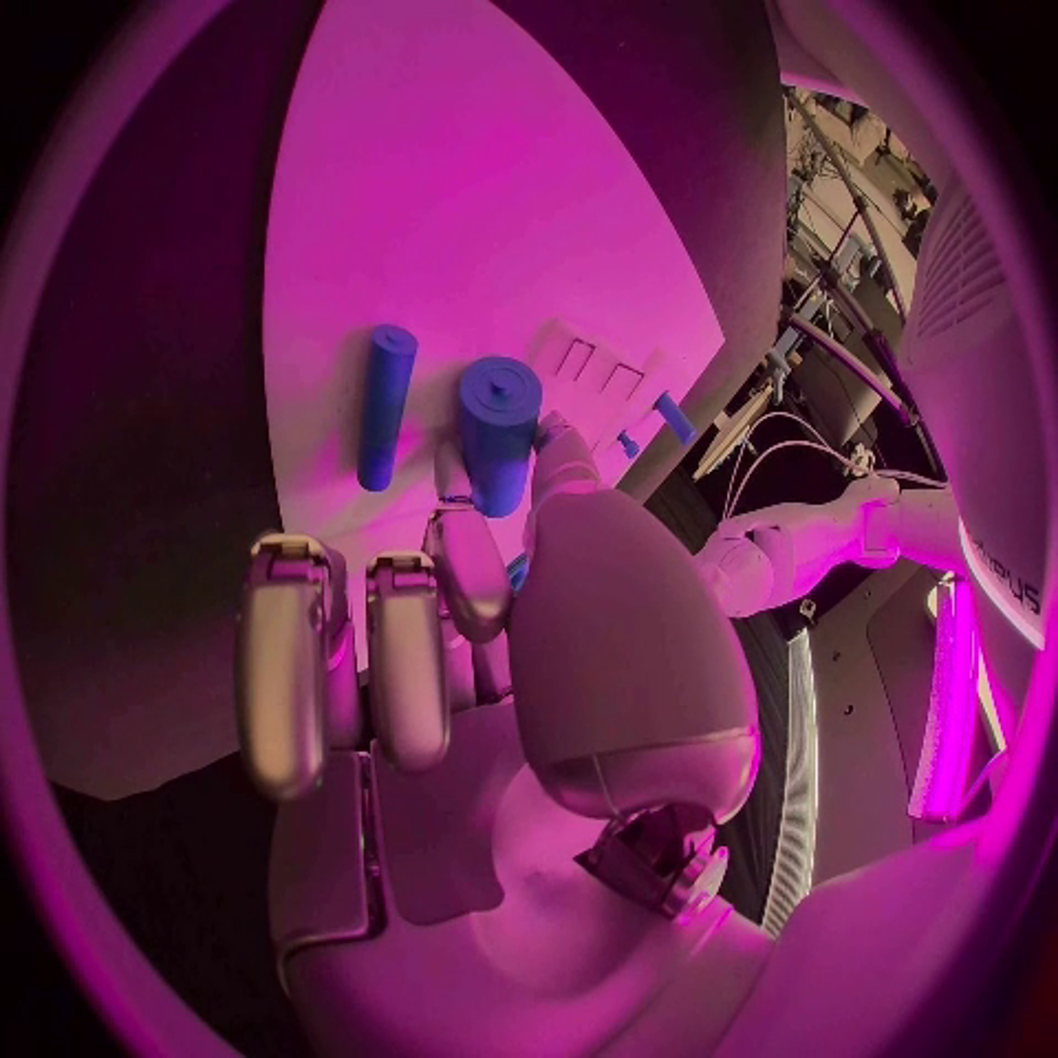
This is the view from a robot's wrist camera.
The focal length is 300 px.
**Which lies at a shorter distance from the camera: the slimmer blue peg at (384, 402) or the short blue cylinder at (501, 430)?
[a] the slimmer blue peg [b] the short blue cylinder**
[a]

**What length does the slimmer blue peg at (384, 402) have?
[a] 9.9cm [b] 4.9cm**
[b]

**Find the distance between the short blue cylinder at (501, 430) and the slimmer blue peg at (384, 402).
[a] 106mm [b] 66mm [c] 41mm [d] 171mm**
[c]

